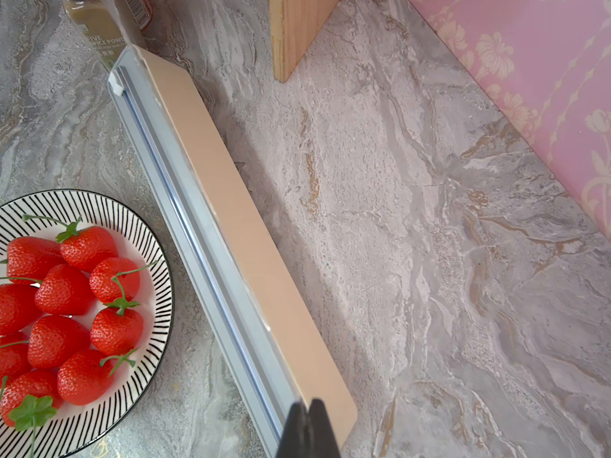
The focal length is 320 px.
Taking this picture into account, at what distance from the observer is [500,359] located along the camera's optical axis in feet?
1.016

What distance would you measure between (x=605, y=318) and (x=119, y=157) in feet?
1.714

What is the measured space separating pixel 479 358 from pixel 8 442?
40.3 cm

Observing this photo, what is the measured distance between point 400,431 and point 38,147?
44.4 centimetres

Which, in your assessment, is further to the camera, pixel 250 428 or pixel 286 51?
pixel 286 51

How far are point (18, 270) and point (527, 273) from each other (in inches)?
18.59

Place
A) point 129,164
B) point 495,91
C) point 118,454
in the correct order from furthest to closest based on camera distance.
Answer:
point 495,91 → point 129,164 → point 118,454

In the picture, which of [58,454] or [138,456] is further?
[138,456]

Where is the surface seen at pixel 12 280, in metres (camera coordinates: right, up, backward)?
(-0.246, -0.040, -0.265)

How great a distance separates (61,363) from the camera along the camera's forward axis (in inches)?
10.18

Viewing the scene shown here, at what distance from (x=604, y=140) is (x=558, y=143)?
0.043 metres

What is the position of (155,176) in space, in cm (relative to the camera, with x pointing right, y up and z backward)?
(-11.6, 3.7, -24.8)

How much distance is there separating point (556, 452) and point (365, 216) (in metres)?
0.267

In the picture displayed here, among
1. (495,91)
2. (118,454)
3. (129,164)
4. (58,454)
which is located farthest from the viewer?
(495,91)

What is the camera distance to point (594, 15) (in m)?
0.276

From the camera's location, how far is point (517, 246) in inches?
13.37

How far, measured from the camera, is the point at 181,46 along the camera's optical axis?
1.228ft

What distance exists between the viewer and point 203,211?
0.785 feet

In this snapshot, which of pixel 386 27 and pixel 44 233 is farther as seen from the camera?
pixel 386 27

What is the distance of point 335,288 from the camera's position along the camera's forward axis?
317mm

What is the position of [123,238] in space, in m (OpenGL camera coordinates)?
(-0.170, -0.008, -0.299)

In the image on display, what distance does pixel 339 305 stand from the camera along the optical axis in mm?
313

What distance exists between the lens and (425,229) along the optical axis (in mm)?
338
